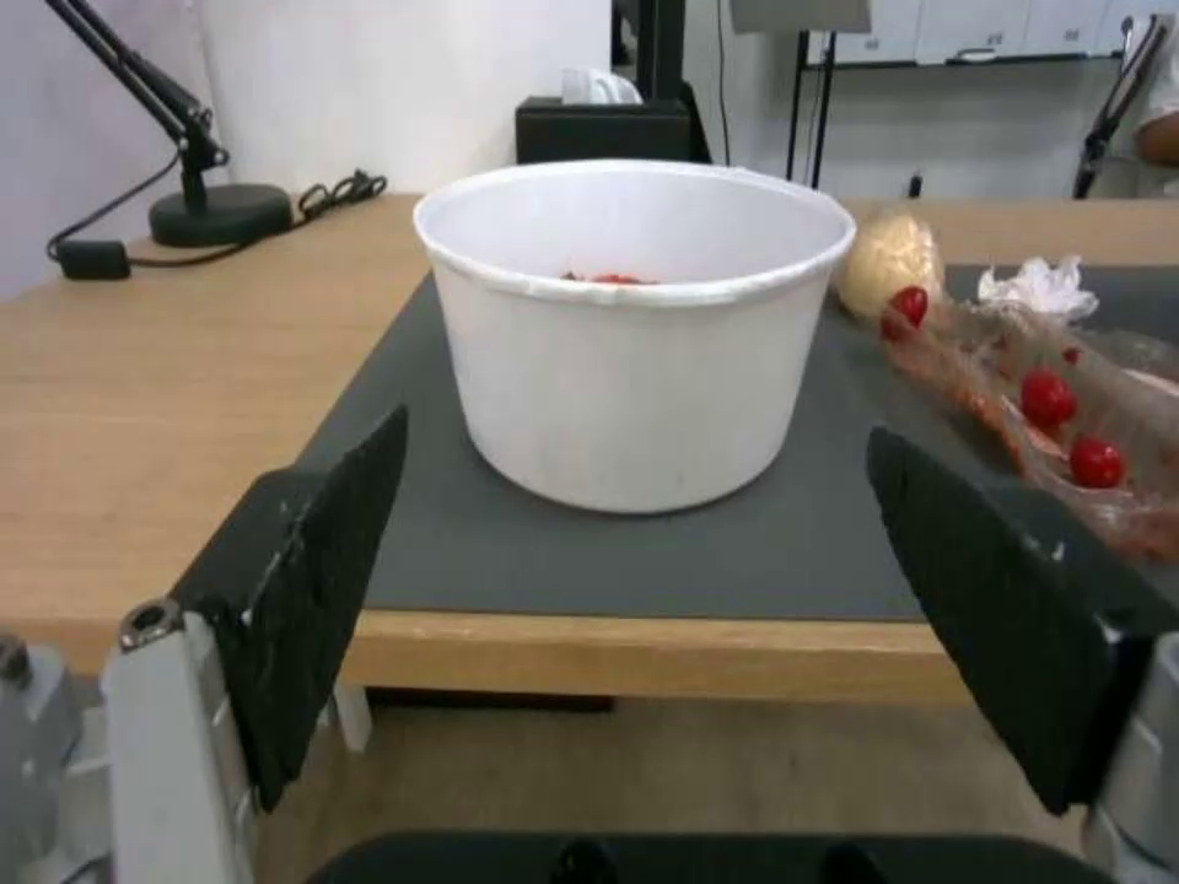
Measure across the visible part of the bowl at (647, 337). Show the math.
Real size ≈ 17.2 cm
Edge pixels: (447, 337), (812, 337)
Size in pixels = 812 − 447 = 365 px
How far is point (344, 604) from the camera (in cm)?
10.2
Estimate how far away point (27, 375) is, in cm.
40.6
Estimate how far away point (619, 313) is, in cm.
23.0
